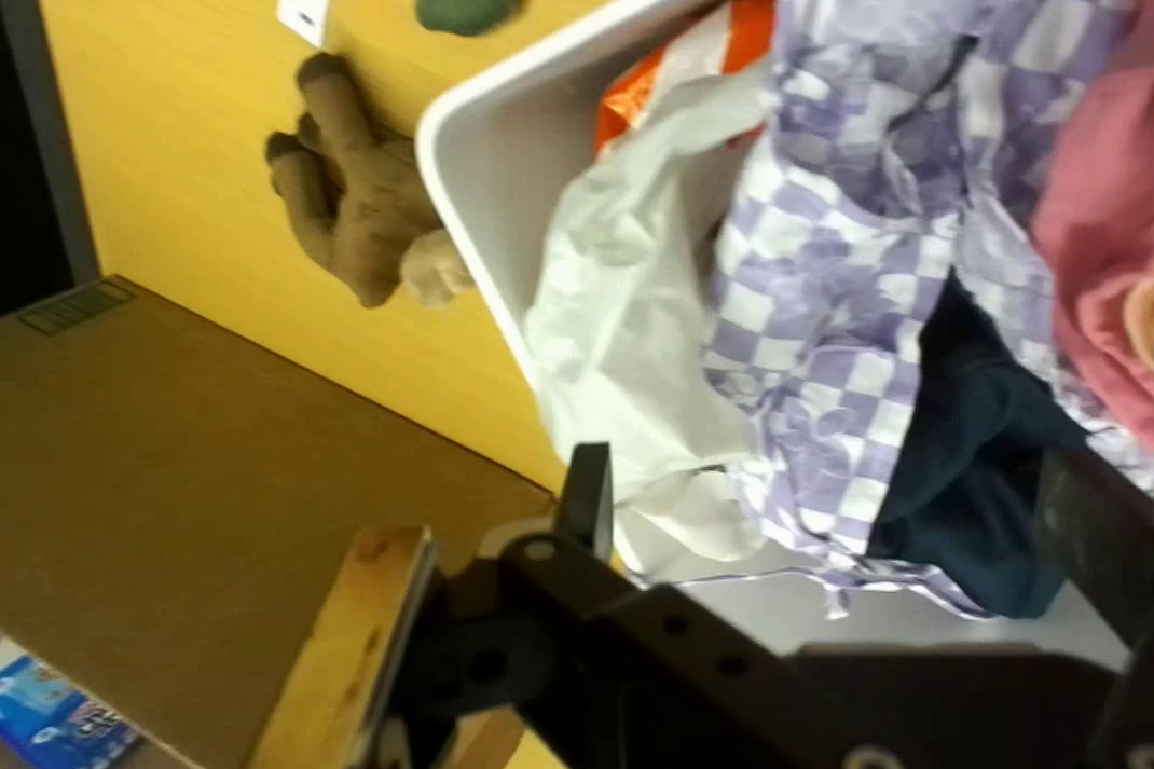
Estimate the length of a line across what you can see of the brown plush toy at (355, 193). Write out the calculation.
Physical size ≈ 13.4 cm
Edges: (301, 65), (396, 290)
Apparent size = √((396 − 301)² + (290 − 65)²) = 244 px
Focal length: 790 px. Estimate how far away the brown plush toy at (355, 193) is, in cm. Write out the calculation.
Depth = focal length × physical size ÷ apparent size = 790 × 13.4 ÷ 244 = 43.4 cm
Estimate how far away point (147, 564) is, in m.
0.47
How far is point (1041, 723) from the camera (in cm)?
8.2
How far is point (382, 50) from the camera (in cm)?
45.4
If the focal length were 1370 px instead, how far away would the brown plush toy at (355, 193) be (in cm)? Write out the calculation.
Depth = focal length × physical size ÷ apparent size = 1370 × 13.4 ÷ 244 = 75.2 cm
